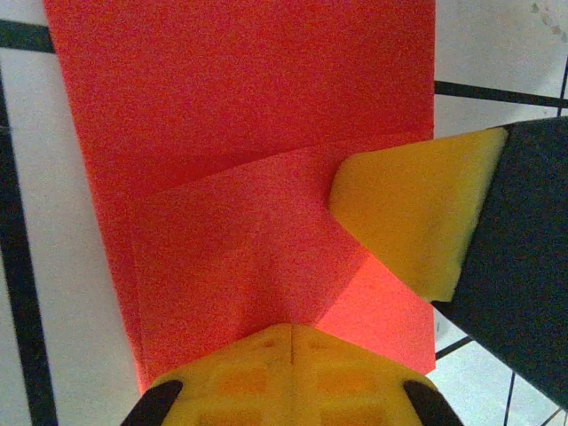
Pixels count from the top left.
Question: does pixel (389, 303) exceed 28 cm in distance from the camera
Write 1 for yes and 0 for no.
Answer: 0

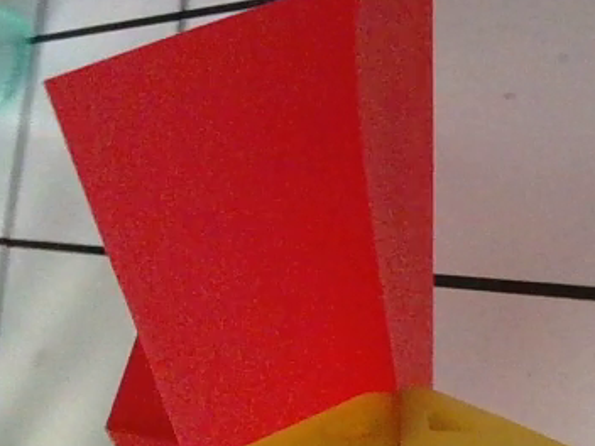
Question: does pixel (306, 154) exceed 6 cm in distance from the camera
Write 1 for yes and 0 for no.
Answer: 1

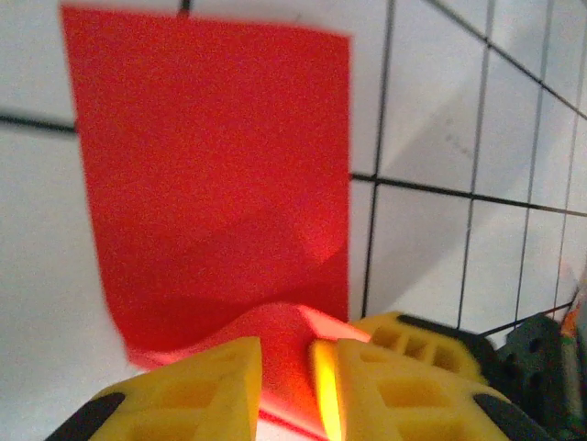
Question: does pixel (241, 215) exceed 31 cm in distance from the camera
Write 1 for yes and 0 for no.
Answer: 0

